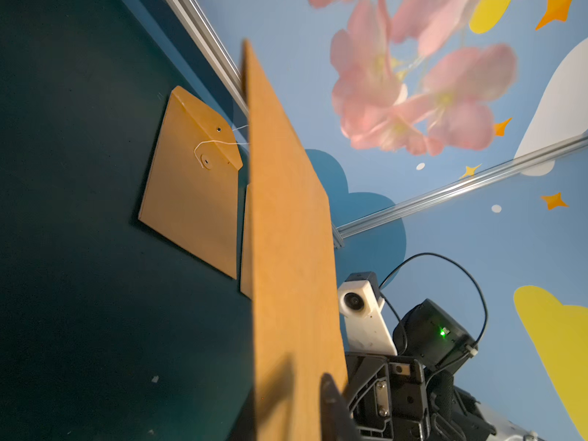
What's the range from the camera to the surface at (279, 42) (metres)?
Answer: That's 0.459 m.
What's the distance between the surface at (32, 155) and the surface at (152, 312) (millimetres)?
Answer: About 151 mm, straight-line.
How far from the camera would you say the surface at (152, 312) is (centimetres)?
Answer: Roughly 23.6 cm from the viewpoint.
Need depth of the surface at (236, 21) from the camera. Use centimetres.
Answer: That's 42.7 cm.
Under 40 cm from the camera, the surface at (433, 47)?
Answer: No
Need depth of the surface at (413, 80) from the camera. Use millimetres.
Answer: Its depth is about 538 mm.
